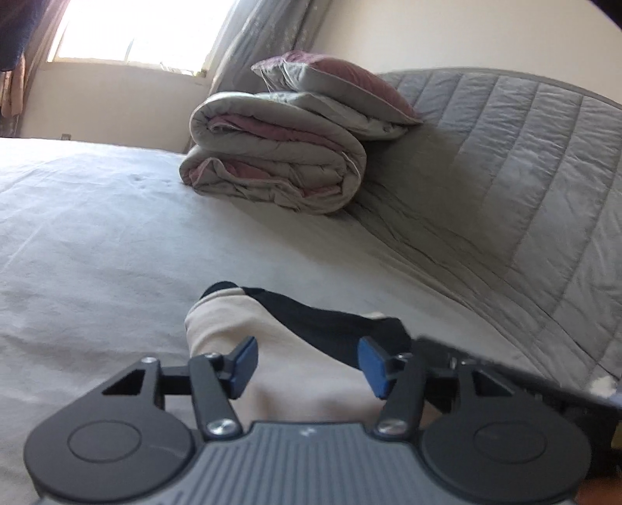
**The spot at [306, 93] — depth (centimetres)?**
66.7 cm

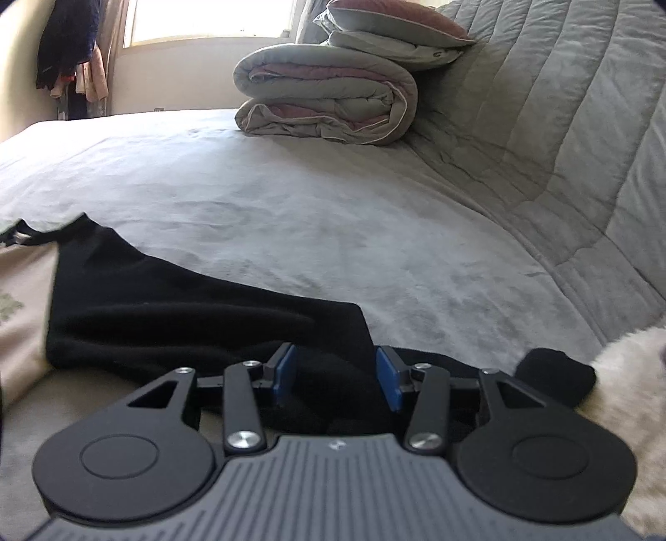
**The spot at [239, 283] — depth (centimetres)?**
25.5 cm

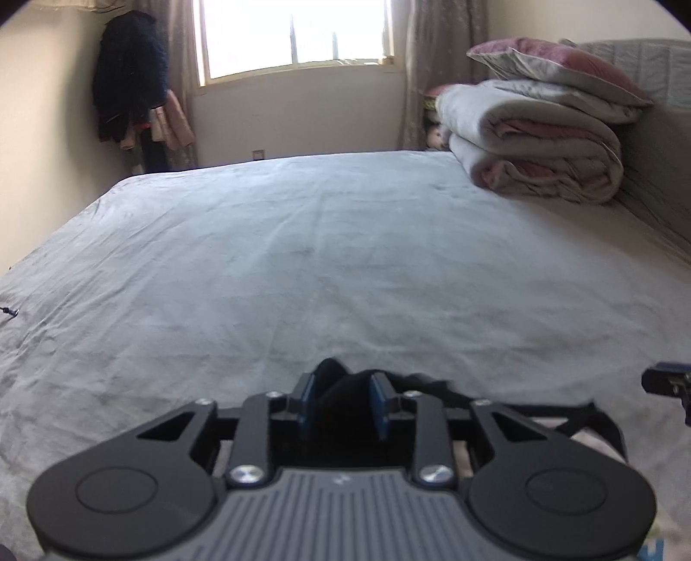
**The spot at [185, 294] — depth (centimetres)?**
42.2 cm

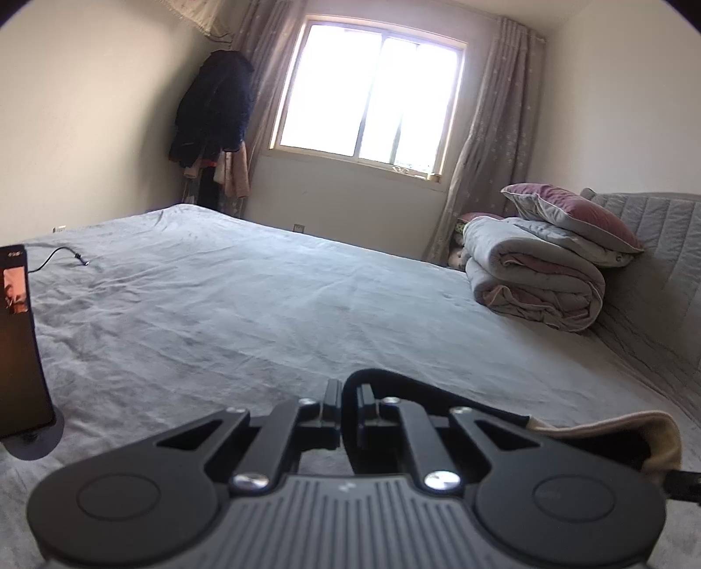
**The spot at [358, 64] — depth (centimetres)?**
211.8 cm

